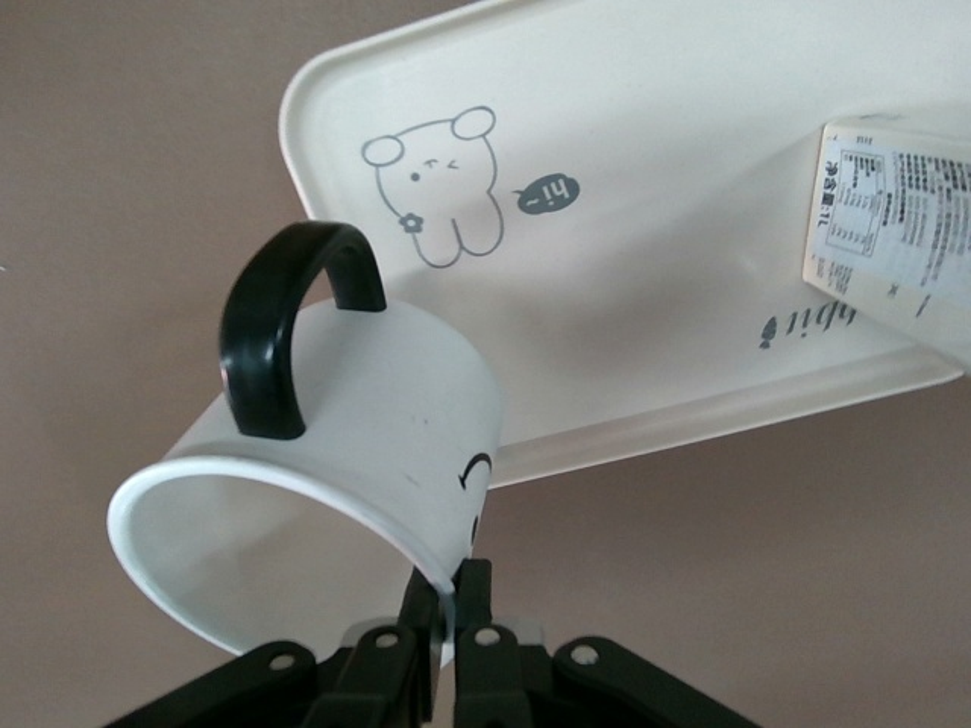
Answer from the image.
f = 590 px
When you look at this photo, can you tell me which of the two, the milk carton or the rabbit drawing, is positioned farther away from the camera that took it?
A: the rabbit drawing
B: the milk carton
A: the rabbit drawing
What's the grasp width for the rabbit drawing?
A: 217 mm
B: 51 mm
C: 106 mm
B: 51 mm
